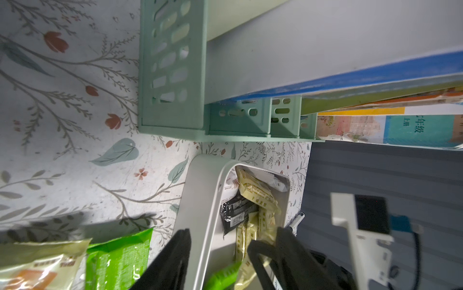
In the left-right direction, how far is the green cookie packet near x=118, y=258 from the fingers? 93 mm left
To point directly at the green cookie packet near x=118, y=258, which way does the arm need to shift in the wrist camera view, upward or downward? Down
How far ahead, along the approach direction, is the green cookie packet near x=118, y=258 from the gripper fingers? 17 mm
